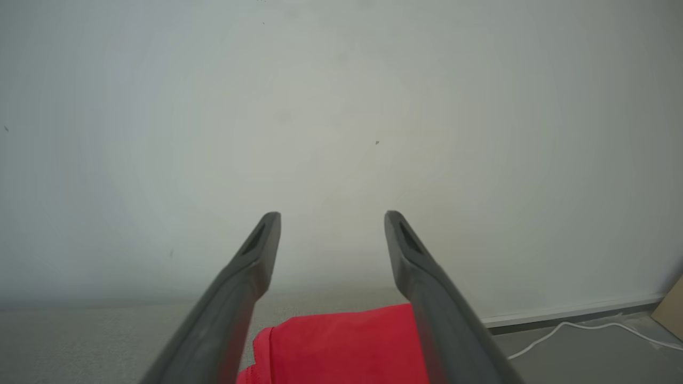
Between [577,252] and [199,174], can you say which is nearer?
[199,174]

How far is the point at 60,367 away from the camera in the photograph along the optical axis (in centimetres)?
23.8

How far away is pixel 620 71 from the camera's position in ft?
1.316

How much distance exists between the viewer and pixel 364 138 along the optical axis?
0.397 metres

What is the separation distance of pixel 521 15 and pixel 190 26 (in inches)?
16.98

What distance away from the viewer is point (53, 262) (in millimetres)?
445

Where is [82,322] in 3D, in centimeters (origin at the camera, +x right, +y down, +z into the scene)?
(-29.8, 12.6, 28.8)

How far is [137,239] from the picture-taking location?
44.1 centimetres

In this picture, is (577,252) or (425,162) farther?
(577,252)

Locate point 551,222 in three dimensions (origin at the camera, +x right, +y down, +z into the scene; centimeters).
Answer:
(42.1, 1.7, 50.7)

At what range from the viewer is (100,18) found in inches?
11.62

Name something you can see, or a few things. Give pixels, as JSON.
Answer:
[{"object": "garment", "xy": [341, 346]}, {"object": "white cord", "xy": [565, 323]}]

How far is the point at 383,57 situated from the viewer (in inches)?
13.63

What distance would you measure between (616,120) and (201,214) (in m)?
0.742

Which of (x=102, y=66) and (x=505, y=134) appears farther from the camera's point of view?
(x=505, y=134)

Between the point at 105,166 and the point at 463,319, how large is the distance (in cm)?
50.5

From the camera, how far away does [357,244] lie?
489 millimetres

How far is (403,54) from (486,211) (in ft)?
1.020
